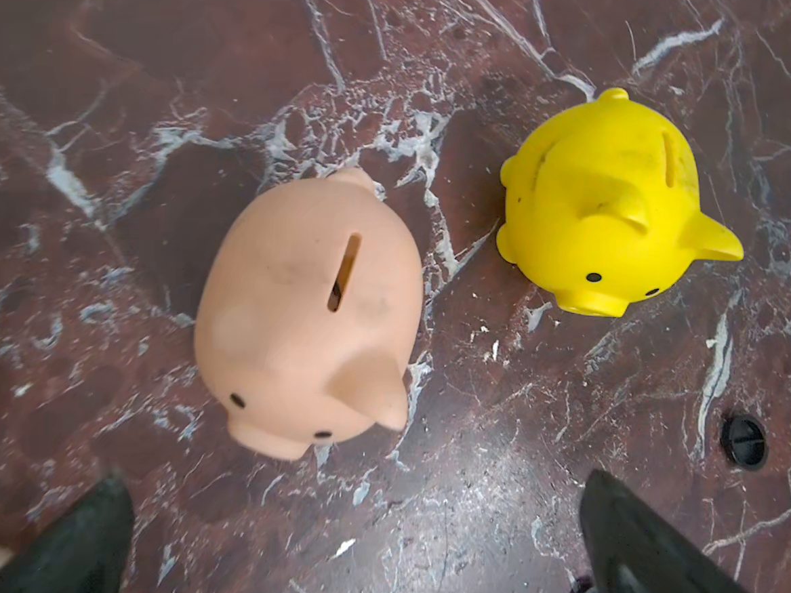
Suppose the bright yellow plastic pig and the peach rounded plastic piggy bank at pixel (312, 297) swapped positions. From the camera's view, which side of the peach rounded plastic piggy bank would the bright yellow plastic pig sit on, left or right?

left

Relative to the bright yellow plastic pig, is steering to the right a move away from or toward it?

toward

